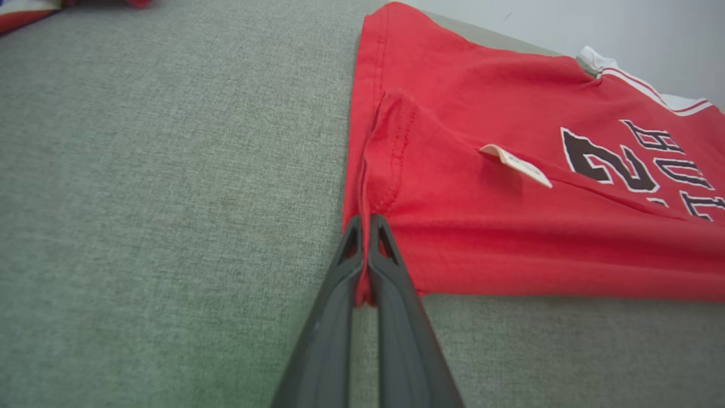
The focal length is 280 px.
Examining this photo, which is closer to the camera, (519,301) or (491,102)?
(519,301)

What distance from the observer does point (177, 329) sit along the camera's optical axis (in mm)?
93

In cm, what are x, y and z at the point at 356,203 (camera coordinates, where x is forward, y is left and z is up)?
(11.6, 0.1, -0.3)

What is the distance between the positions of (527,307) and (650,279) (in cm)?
6.8

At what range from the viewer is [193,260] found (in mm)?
104

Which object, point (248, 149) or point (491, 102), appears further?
point (491, 102)

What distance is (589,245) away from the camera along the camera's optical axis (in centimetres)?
13.0

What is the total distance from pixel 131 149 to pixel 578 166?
0.780ft

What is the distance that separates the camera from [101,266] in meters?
0.096

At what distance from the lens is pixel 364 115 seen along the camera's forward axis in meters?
0.152

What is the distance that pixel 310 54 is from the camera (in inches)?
7.13

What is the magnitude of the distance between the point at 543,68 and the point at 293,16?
199 mm

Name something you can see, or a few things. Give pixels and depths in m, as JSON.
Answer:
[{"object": "tag", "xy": [515, 165], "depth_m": 0.132}]

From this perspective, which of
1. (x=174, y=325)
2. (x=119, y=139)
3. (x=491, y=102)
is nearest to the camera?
(x=174, y=325)

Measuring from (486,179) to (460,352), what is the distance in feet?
0.259

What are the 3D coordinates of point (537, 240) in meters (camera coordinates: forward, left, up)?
(0.127, -0.082, -0.020)

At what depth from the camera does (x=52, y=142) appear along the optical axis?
0.112 m

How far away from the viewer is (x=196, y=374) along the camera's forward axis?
8.9cm
